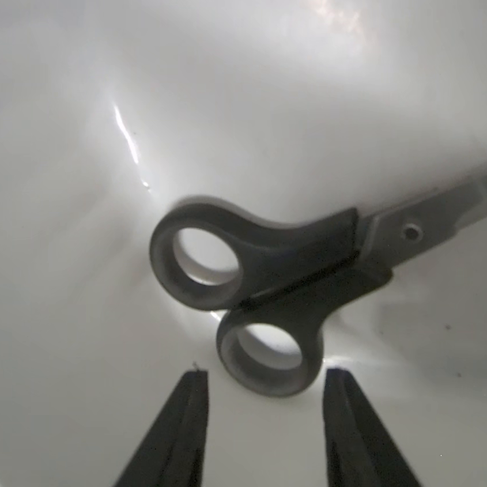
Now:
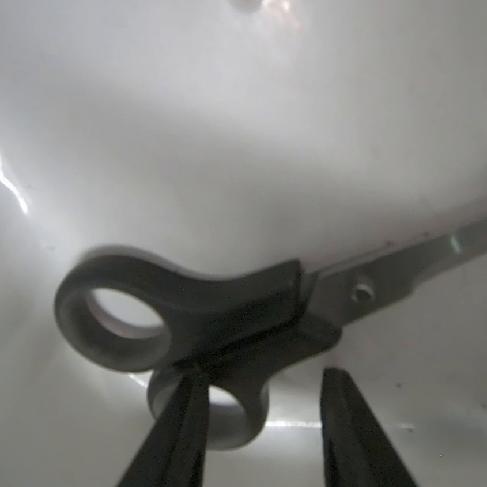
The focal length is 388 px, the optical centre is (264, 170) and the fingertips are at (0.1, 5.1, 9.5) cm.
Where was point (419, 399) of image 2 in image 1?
[466, 342]
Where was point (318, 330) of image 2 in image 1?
[372, 269]
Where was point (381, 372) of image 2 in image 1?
[430, 314]
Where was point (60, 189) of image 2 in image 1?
[163, 137]
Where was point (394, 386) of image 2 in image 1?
[443, 328]
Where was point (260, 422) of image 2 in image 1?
[316, 365]
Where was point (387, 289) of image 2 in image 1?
[434, 230]
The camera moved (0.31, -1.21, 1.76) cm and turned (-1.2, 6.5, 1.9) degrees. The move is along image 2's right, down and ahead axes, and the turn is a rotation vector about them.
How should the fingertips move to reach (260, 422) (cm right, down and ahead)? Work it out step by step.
In image 1: (316, 365)
Lens distortion: small
Corrected for the turn = (316, 365) rotated by (1.2, -6.5, -1.9) degrees = (278, 352)
Parallax in y = 352 - 422 = -70 px
Pixels from centre = 352 - 170 = 182 px
Depth = (focal length * move down - pixels from centre * move ahead) / parallax = (388 * (-1.21) - 182 * 1.76) / (-70) = (-469.48 - 320.32) / (-70) = -789.8 / (-70) = 11.3 cm
Right of the camera ~ -0.1 cm
Down from the camera ~ 6.8 cm
From the fingertips = (right, down, depth) - fingertips = (-0.1, 6.8, 11.3) - (0.1, 5.1, 9.5) = (-0.2, 1.7, 1.8) cm
Would closing now pinch that exact spot? no
